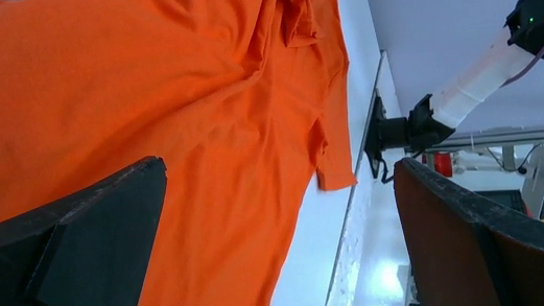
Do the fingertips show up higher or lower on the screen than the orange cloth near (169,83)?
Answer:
The fingertips are lower in the picture.
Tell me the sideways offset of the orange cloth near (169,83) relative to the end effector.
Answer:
About 74 mm left, I think.
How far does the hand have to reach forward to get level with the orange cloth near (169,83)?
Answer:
About 99 mm.
